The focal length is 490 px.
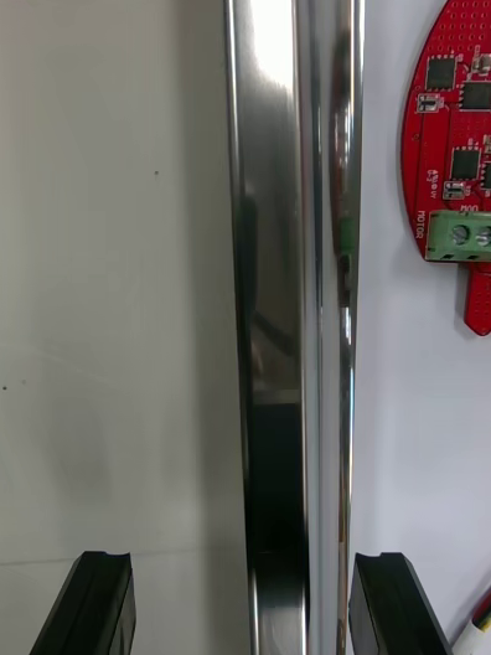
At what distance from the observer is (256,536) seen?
0.088 m

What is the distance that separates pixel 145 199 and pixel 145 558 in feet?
0.288

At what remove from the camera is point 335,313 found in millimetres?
110

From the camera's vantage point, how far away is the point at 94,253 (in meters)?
0.107

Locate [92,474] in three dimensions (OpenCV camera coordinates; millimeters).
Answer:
(-37, 35, 118)

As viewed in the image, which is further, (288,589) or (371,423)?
(371,423)

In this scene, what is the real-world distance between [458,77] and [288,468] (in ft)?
0.279

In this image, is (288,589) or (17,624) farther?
(17,624)

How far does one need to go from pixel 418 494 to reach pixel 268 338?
0.070m

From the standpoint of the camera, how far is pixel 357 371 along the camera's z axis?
0.375 feet

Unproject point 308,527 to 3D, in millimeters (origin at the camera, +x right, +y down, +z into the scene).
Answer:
(11, 36, 88)

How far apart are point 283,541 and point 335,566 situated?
0.044m

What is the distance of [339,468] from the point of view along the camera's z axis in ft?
0.387

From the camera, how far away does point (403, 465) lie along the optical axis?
12.0 cm

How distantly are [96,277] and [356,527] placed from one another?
3.45 inches

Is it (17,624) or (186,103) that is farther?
(17,624)

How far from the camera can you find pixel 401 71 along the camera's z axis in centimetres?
10.1

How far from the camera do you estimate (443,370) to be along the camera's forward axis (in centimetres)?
11.5

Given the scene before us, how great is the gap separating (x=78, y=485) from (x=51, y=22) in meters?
0.102

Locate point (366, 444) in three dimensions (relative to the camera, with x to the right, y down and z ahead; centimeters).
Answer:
(2.9, 2.8, 11.8)

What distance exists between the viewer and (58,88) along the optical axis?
10.0cm
